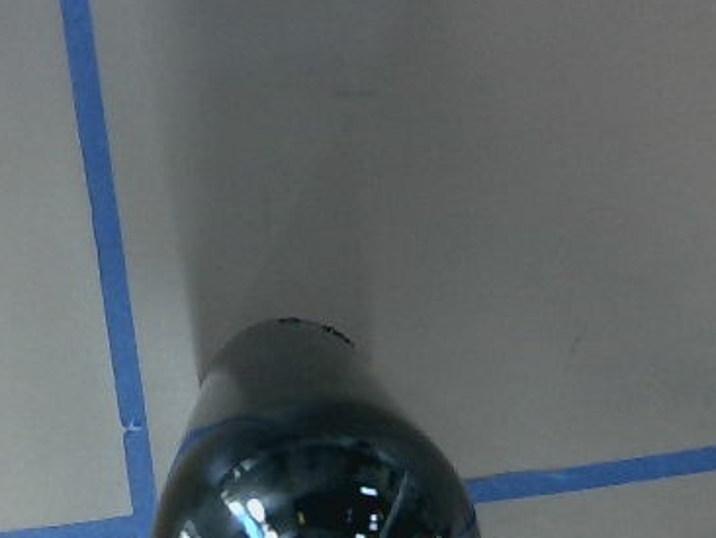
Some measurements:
**From where this photo was taken, how far away is pixel 261,456? Round it.**
7 in

**What's the additional depth of pixel 126,55 compared with pixel 296,390? Round it.**
4 in

**How far back from the lens is pixel 12,188? Round it.**
13 in

**Find the distance between pixel 470,425 and the camera. Round it.**
14 in

**In three-dimensional space, how far apart are pixel 261,456 and pixel 12,188? Round it.**
7 in

**Let me know the depth of pixel 237,321. Round it.**
13 in

